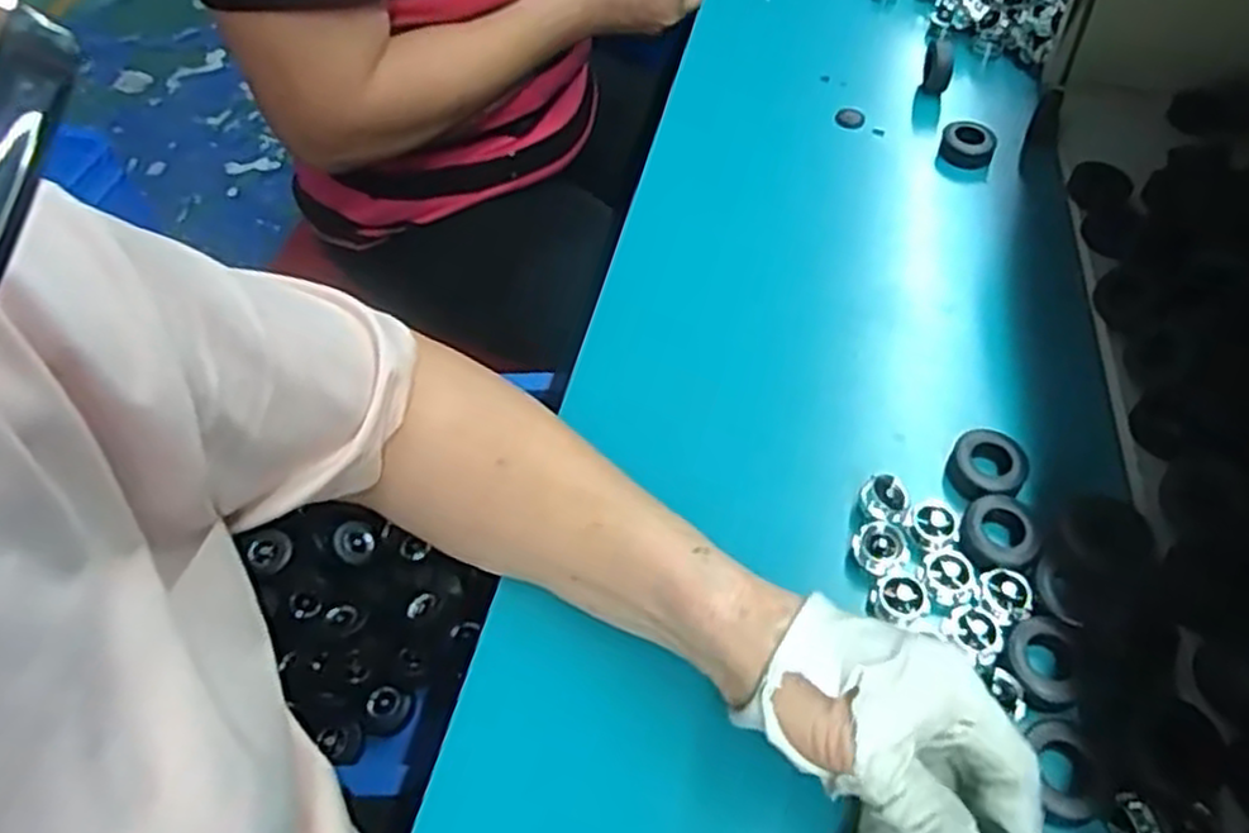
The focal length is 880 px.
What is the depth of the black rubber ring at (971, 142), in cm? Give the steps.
Opposite edges: (938, 145), (997, 145)
Real span ~ 4.1 cm
Span in pixels = 997 - 938 = 59 px
Depth = focal length * real span / span in pixels = 880 * 4.1 / 59 = 61.2 cm
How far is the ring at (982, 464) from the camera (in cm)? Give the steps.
Opposite edges: (945, 465), (1029, 465)
Real span ~ 4.2 cm
Span in pixels = 1029 - 945 = 84 px
Depth = focal length * real span / span in pixels = 880 * 4.2 / 84 = 44.0 cm
